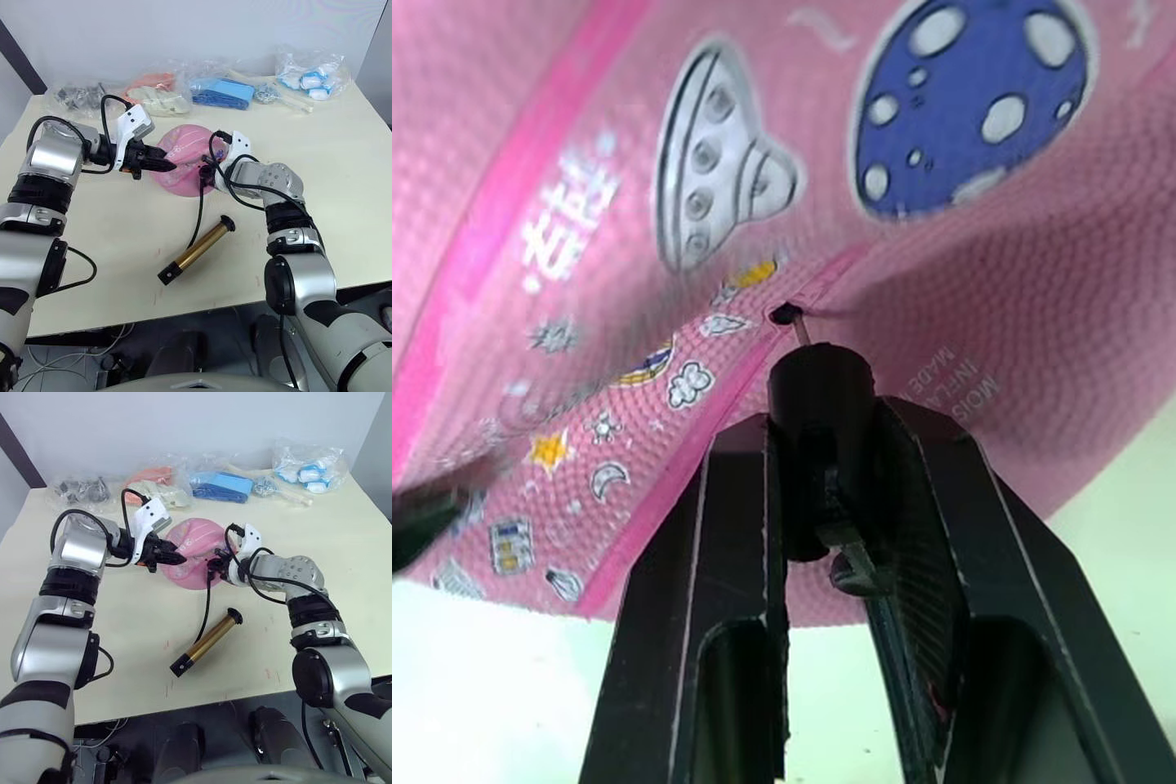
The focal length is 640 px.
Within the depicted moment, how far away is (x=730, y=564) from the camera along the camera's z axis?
0.208 feet

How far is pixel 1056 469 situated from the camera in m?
0.100

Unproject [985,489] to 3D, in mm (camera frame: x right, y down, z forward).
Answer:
(22, 11, 71)

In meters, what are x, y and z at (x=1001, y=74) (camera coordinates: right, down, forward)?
(0.021, -0.030, 0.061)

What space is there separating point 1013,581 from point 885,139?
45 millimetres

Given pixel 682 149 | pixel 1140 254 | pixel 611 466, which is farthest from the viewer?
pixel 611 466

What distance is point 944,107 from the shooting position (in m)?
0.062

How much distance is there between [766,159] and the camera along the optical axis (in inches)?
2.43

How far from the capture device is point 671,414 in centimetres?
11.9

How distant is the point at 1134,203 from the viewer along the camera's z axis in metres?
0.079

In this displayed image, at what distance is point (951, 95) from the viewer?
6.1 centimetres

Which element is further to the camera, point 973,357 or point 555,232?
point 973,357

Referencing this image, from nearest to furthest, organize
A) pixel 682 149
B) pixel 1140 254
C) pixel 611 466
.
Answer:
1. pixel 682 149
2. pixel 1140 254
3. pixel 611 466

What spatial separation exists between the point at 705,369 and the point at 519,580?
5.7cm

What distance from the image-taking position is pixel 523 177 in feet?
0.193

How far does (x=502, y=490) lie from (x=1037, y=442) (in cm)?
9.6

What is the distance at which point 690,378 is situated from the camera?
117mm

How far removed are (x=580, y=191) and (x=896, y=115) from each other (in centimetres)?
3.1

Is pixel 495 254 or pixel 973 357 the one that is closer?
pixel 495 254

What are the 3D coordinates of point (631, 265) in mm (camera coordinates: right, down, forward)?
(-15, -13, 63)

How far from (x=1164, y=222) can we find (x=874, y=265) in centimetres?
4.0

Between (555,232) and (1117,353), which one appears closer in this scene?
(555,232)

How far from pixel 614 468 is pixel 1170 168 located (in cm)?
9.9
